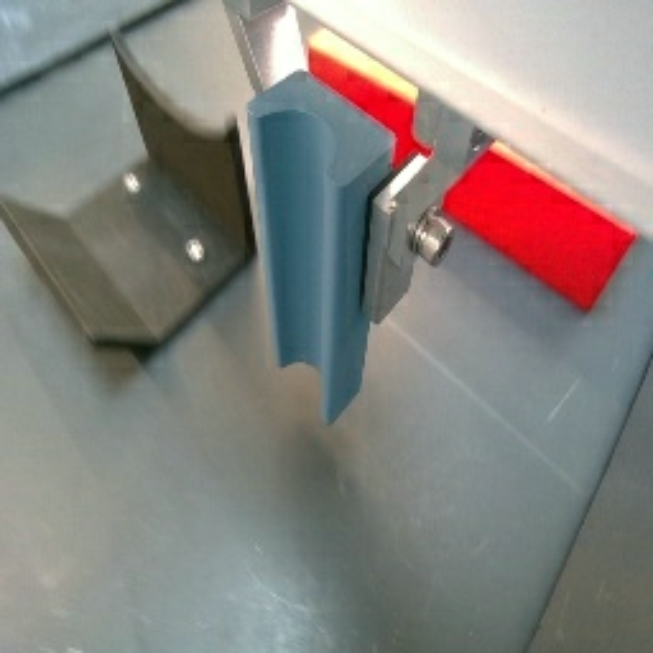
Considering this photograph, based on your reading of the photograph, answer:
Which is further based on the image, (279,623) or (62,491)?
(62,491)

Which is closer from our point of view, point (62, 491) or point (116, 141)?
point (62, 491)

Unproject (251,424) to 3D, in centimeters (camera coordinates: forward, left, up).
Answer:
(20.9, 3.5, -3.9)

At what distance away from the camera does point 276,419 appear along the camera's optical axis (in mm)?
210

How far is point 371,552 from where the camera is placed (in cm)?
17.9

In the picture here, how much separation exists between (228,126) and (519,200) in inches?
6.60

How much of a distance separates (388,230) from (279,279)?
5.3 centimetres

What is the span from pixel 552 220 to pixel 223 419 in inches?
7.90

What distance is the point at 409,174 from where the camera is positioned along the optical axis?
0.351ft

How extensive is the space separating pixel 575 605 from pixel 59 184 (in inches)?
14.61

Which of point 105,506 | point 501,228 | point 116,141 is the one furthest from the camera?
point 116,141

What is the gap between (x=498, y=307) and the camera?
23.9cm

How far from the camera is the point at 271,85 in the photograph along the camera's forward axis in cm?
12.3

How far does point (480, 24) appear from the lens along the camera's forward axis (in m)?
0.07

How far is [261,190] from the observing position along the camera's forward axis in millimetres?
127

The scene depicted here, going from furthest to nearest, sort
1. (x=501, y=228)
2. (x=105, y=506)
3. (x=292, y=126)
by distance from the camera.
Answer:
(x=501, y=228), (x=105, y=506), (x=292, y=126)

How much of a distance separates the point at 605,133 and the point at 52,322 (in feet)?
0.91

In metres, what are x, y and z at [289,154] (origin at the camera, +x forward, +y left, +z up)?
(0.123, 0.009, 0.040)

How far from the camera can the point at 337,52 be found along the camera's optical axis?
28.0 centimetres

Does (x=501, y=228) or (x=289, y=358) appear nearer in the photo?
(x=289, y=358)

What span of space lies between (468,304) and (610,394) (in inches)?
3.20

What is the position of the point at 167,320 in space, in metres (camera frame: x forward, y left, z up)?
(0.233, 0.089, 0.003)

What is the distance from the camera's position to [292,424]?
0.21m
